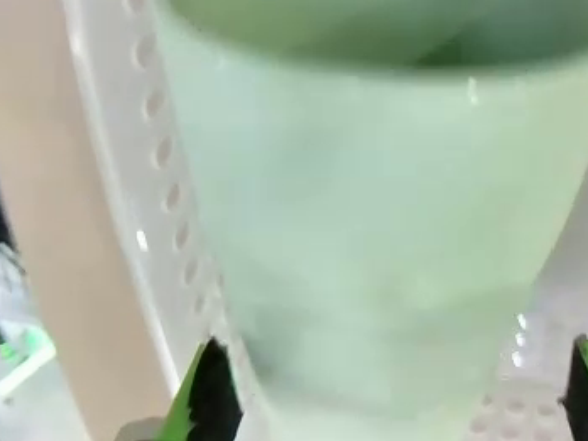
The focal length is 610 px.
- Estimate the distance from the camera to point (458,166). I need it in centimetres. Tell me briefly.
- Approximately 7.8 centimetres.
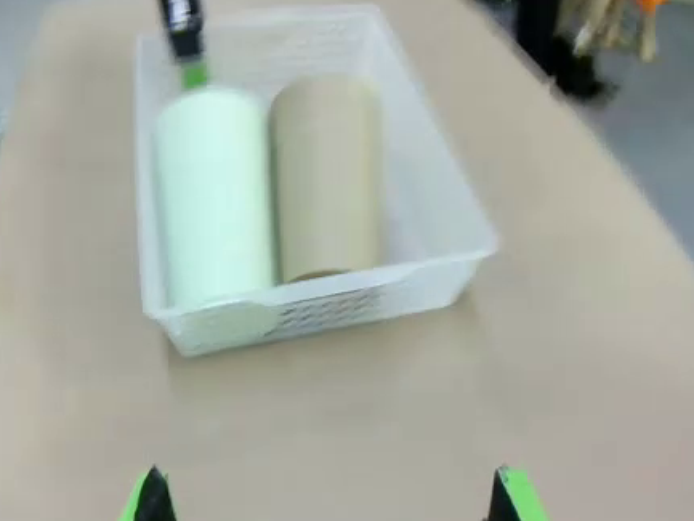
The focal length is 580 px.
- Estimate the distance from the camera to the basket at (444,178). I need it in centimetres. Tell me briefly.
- Approximately 40.3 centimetres.
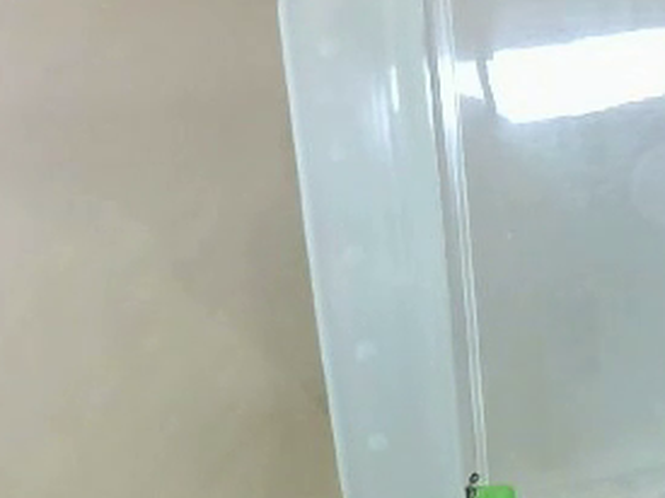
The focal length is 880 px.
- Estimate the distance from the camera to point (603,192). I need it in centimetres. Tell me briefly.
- Approximately 17.3 centimetres.
